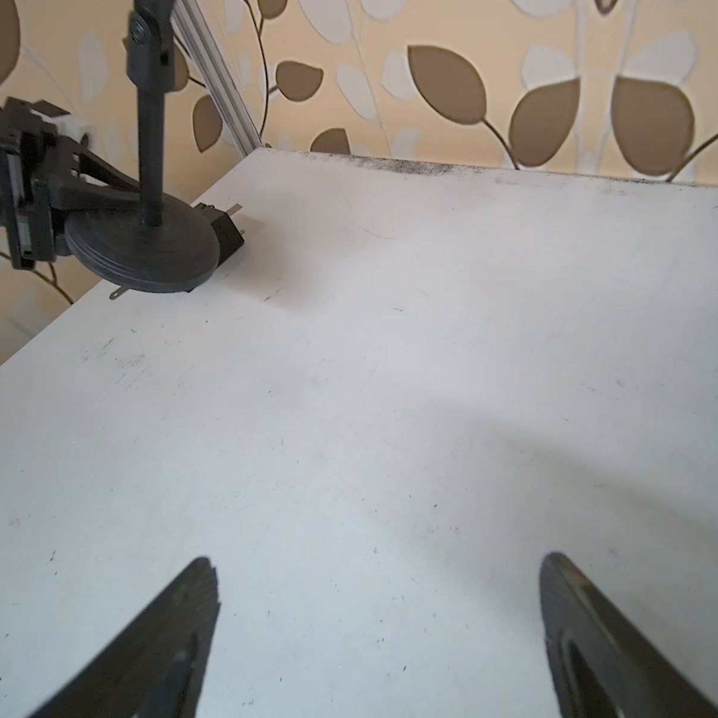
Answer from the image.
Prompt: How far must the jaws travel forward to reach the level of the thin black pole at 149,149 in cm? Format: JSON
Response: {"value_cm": 26.0}

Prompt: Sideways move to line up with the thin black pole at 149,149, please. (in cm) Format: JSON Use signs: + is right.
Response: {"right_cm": -16.5}

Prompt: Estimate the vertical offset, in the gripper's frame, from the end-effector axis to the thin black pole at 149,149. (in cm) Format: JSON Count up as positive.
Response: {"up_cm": 8.0}

